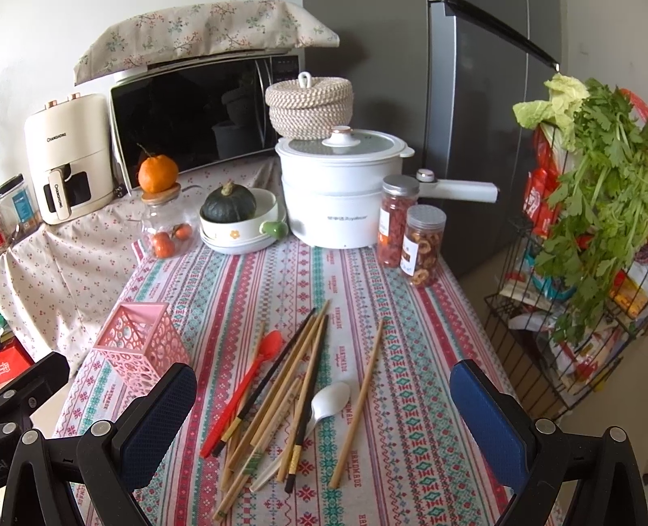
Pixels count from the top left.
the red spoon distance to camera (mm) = 381
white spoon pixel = <320, 412>
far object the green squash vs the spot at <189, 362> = green squash
